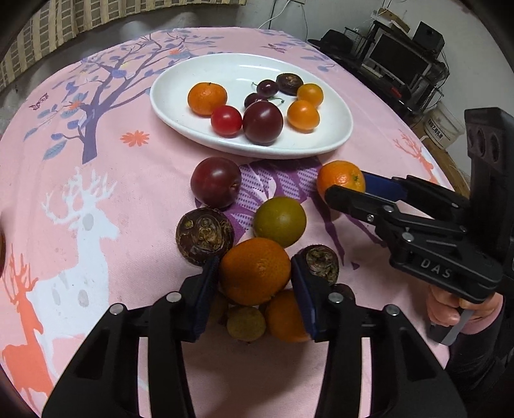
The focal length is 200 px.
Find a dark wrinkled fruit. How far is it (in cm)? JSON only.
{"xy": [204, 234], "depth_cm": 12.7}
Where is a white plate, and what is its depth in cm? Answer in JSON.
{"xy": [234, 71], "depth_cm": 25.9}
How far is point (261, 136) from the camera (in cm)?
17.4
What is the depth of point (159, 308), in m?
0.066
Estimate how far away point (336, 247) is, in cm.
16.2
